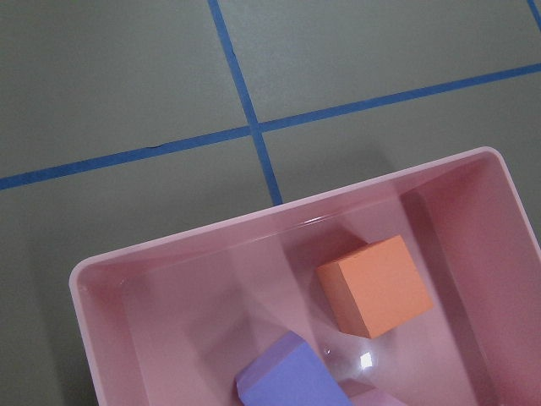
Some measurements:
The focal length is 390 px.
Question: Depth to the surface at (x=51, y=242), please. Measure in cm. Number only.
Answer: 33.1

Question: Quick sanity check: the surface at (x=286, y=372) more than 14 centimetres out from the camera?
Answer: Yep

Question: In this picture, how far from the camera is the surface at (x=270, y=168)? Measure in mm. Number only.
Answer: 382

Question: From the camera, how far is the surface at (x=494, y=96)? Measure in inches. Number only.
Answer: 17.8

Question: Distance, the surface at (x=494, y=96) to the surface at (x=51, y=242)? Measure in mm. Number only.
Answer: 486

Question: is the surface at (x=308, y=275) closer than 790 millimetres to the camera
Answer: Yep

